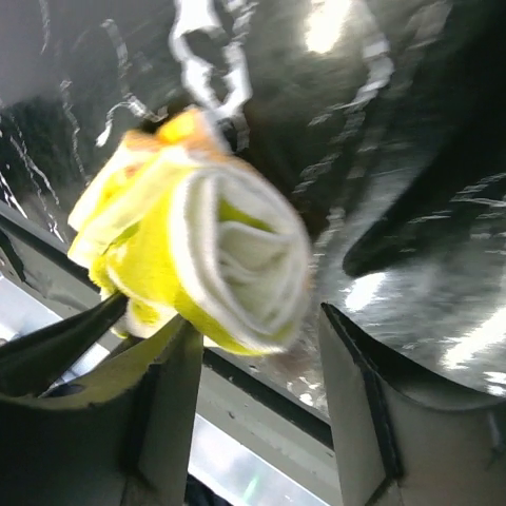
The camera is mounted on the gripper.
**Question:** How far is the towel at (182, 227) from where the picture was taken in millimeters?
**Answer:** 120

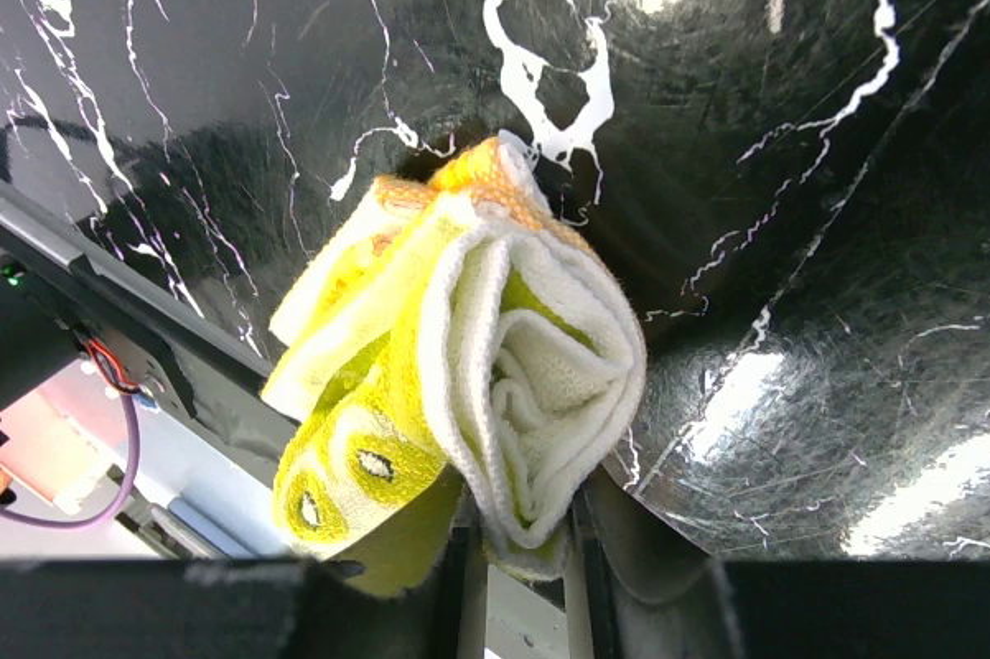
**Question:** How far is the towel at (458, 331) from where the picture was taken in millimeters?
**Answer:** 107

